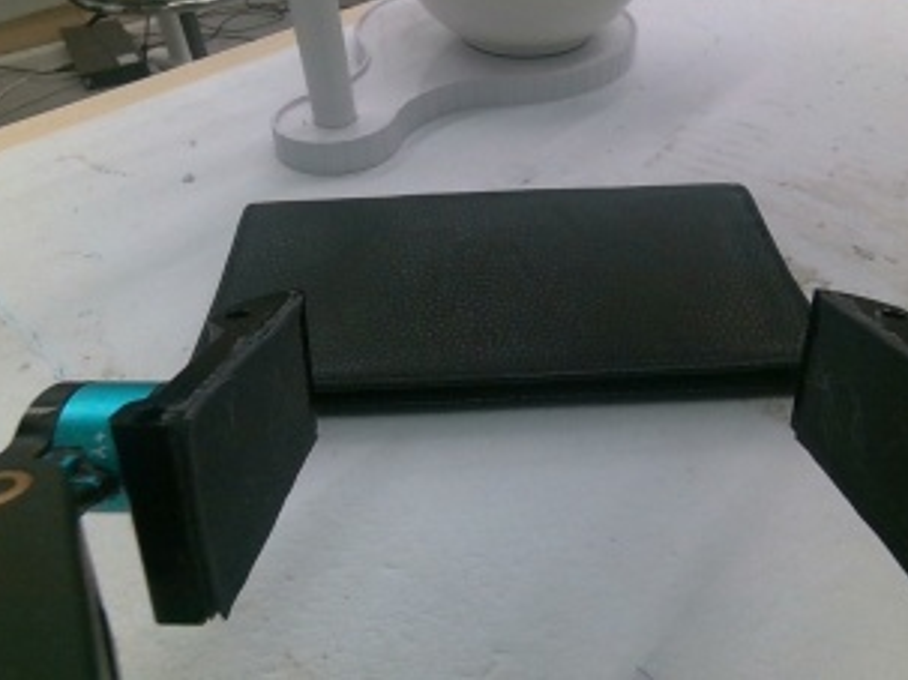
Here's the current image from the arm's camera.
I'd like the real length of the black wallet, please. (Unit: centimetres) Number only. 18.7
